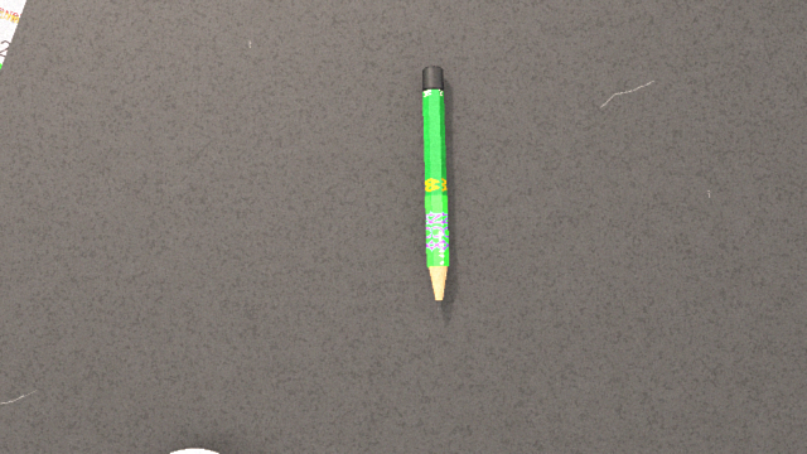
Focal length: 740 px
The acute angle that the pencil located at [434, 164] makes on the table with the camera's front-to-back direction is 3°.
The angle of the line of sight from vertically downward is 4°.
